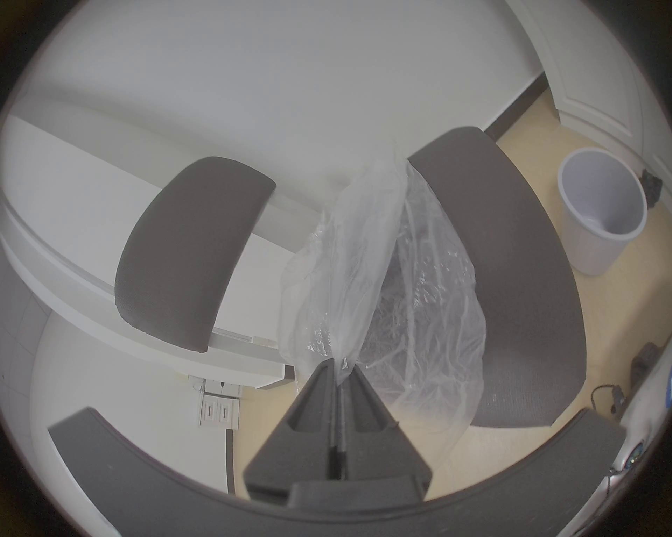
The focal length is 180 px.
Is the surface at (299, 222) nearer to the point the photo was taken from than the surface at (184, 340)? (Y/N) N
I'd like the distance from the camera to the surface at (184, 330). Measure in mm. 210 mm
Which is at less depth: the surface at (498, 249) or the surface at (314, 187)? the surface at (498, 249)
From the surface at (184, 330), how far is the surface at (498, 249) in mm? 395 mm
